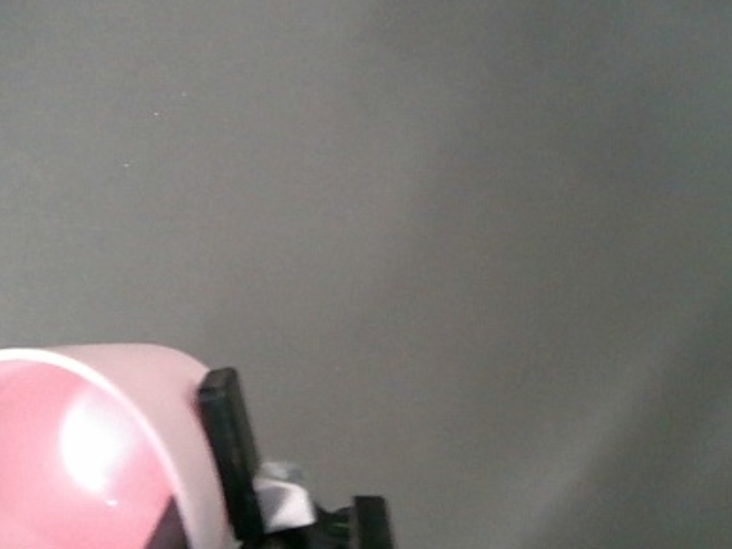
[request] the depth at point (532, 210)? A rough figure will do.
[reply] 56 centimeters or so.
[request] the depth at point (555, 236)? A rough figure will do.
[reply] 57 centimeters or so.
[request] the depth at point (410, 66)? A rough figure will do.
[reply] 51 centimeters or so.
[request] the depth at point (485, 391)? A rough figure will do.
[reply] 61 centimeters or so.
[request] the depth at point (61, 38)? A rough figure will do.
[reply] 46 centimeters or so.
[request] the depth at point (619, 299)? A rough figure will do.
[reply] 60 centimeters or so.
